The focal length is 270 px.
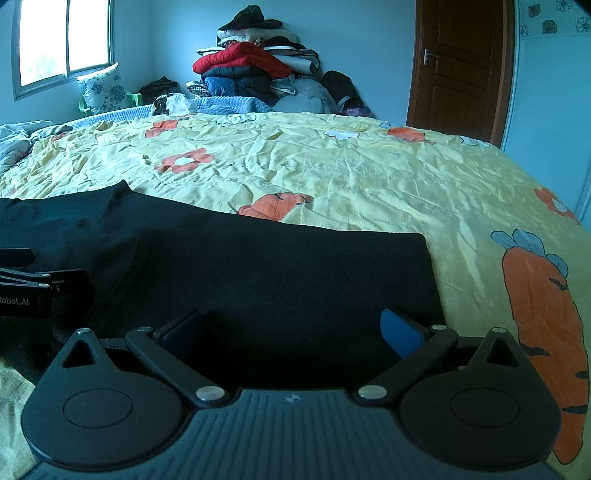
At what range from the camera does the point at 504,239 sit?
0.21m

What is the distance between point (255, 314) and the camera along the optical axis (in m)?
0.14

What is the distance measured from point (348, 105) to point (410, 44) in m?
0.81

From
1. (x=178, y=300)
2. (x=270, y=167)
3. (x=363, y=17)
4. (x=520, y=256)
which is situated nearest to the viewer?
(x=178, y=300)

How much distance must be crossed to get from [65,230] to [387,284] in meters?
0.28

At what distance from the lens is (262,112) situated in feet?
3.07

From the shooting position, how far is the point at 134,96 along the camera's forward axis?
1711 millimetres

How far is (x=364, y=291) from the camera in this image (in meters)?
0.16

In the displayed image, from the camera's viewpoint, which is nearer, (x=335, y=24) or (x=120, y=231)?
(x=120, y=231)

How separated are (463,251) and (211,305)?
7.49 inches

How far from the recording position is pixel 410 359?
0.07 m

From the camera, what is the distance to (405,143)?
42.3cm

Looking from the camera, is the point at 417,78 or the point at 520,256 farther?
the point at 417,78

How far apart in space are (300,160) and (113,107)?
2184 mm

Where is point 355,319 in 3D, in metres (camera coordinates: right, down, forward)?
(0.030, 0.034, 0.131)

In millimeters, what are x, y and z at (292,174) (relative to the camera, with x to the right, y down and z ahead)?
(-3, -89, 315)

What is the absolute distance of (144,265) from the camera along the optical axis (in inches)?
6.79

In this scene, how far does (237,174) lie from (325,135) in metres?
0.21

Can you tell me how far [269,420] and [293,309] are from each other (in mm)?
90

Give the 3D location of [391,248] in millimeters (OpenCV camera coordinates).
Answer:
(66, -1, 180)

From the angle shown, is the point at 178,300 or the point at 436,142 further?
the point at 436,142

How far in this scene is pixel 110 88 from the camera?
1.55 meters

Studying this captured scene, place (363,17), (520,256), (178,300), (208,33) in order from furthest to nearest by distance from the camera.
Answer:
(208,33), (363,17), (520,256), (178,300)
